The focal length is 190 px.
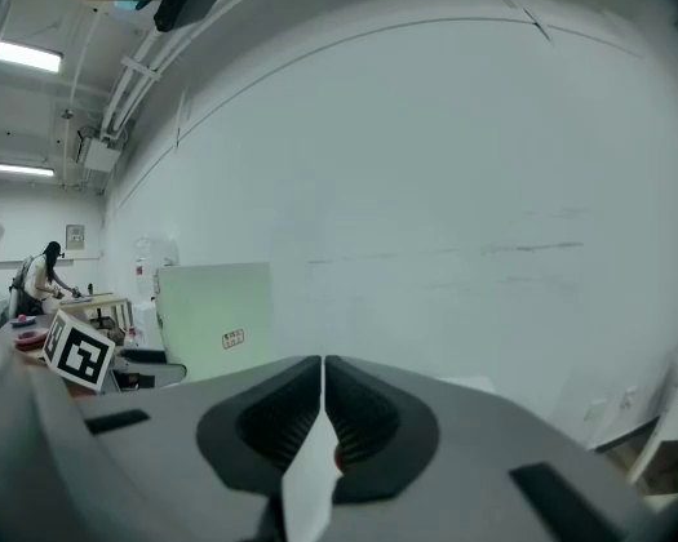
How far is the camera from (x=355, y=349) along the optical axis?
71.2 centimetres

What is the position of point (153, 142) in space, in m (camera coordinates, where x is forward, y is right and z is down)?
(1.355, -2.053, -1.431)

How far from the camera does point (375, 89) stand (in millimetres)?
596

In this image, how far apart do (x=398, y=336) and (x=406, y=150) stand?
2.099 feet

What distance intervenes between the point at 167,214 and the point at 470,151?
1.91m

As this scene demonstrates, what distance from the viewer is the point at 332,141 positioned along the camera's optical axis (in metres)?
0.68

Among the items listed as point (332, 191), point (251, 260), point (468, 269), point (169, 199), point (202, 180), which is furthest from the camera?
point (169, 199)

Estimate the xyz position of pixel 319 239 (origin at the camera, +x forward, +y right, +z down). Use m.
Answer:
(0.729, -0.073, -0.120)

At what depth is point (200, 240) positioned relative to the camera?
100.3cm

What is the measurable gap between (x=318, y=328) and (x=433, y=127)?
2.809 feet

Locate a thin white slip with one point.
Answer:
[309,492]

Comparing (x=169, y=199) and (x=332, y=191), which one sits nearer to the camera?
(x=332, y=191)

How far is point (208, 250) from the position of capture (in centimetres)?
97.9

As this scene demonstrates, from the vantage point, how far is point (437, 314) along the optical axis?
0.61 meters

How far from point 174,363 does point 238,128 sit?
1.17 meters

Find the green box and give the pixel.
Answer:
(216,318)

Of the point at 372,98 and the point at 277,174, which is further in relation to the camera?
the point at 277,174

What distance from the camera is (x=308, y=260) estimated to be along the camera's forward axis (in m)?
0.75

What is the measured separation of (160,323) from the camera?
0.23 m
